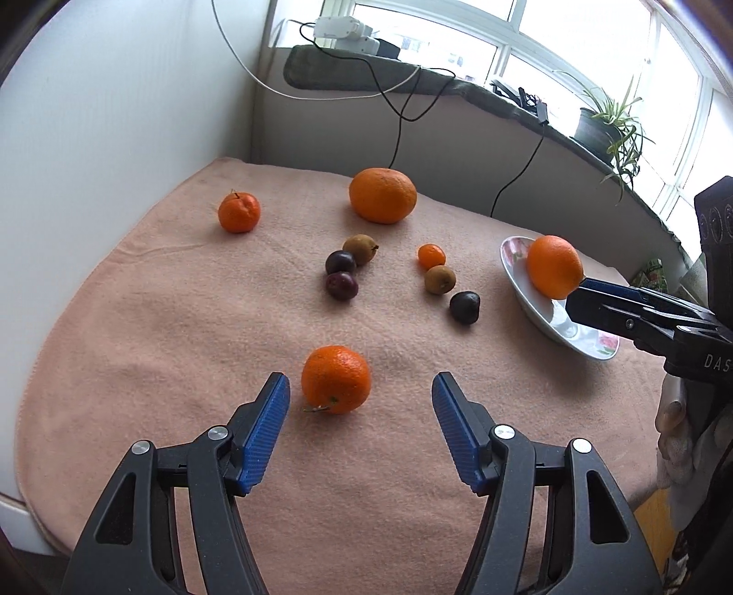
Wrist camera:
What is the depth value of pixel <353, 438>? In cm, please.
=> 14.0 centimetres
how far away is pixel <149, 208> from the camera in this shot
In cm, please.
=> 22.1 centimetres
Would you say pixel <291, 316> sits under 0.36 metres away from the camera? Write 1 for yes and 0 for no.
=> 1
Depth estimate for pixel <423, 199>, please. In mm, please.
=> 365 millimetres
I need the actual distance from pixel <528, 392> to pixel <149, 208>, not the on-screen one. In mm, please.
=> 390 millimetres
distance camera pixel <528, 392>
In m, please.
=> 0.181 metres
